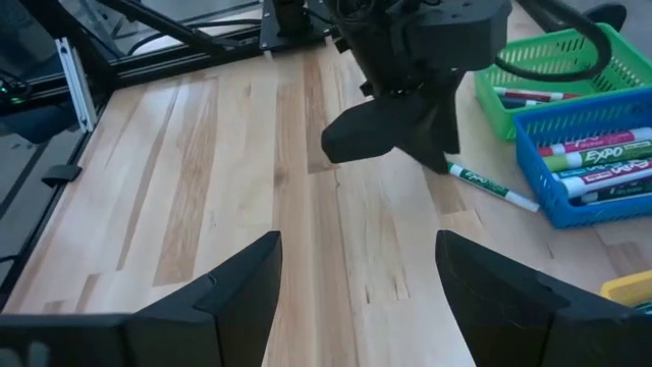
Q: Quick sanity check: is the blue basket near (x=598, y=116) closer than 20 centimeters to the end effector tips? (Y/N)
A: N
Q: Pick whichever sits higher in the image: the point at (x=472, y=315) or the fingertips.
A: the fingertips
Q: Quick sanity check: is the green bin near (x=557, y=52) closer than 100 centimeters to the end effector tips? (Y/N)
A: Y
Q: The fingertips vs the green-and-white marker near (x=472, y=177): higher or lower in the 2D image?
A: lower
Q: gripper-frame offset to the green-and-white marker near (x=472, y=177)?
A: right 14.0 centimeters, down 5.8 centimeters, forward 23.1 centimeters
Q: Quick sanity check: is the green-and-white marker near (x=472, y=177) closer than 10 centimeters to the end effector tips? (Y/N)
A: N
